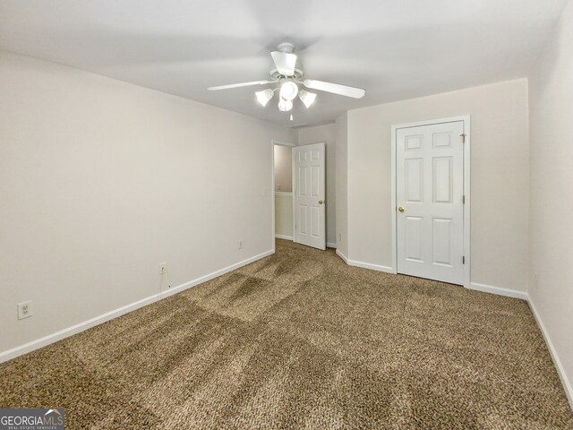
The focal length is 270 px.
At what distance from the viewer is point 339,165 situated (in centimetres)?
427

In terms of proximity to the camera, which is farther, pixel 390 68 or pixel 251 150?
pixel 251 150

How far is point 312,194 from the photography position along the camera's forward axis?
5094 mm

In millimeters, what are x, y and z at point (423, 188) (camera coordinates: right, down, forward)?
(1728, -332, 3381)

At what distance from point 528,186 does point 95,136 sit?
423cm

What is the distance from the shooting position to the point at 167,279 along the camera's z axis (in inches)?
121

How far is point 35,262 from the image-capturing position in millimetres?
2127

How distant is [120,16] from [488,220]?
3.75 meters

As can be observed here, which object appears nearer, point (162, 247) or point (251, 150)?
point (162, 247)

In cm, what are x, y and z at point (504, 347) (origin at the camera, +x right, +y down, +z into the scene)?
(166, 101, 205)

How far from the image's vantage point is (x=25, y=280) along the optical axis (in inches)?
82.0

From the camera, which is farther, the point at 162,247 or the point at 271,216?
the point at 271,216

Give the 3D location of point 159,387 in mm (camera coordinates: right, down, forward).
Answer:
(-797, 1084, 1691)

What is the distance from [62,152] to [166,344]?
5.89 feet

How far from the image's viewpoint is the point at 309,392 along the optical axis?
64.1 inches

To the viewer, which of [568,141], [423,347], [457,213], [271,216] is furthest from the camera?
[271,216]

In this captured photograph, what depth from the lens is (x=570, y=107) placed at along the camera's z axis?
156 centimetres

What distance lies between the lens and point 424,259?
345 centimetres

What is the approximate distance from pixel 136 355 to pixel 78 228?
1.20 m

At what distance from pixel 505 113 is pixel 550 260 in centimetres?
166

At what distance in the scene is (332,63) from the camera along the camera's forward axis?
228 centimetres

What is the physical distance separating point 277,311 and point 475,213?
2.49m

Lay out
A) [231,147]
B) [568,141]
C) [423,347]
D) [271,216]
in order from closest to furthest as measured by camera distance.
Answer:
[568,141]
[423,347]
[231,147]
[271,216]
